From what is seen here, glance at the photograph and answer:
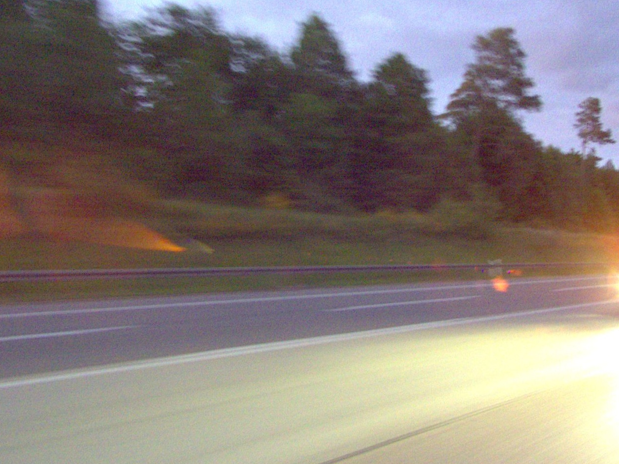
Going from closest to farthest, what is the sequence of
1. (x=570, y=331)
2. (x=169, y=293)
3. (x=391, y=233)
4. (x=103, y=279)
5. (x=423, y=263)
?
(x=570, y=331) < (x=169, y=293) < (x=103, y=279) < (x=423, y=263) < (x=391, y=233)

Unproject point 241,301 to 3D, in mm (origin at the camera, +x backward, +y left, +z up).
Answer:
(-14476, 2004, -1991)

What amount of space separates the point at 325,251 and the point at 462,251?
492 inches

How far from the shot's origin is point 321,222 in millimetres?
28706

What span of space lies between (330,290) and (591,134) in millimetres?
75846

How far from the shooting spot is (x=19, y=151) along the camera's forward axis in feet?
87.2

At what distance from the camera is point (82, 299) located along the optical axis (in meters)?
15.0

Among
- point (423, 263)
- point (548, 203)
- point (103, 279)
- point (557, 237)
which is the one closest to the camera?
point (103, 279)

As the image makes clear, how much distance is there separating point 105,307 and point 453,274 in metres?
18.5

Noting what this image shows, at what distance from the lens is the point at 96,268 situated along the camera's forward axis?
16.5 meters

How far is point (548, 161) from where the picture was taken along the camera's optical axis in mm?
69187

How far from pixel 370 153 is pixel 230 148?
1573cm

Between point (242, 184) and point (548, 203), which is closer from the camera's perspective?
point (242, 184)

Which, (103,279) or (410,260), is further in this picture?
(410,260)

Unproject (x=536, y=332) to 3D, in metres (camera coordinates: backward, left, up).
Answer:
(-8.90, -4.26, -1.81)

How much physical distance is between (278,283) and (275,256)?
5022mm

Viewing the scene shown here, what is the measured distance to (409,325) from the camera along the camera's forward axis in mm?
9782

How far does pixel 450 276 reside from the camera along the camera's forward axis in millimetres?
26021

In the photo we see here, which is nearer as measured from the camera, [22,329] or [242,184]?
[22,329]

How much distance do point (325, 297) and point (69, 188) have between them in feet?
41.4

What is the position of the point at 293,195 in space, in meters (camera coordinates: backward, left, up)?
(-37.17, 1.14, 2.62)

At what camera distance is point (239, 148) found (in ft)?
109

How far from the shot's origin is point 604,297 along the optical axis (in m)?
16.0
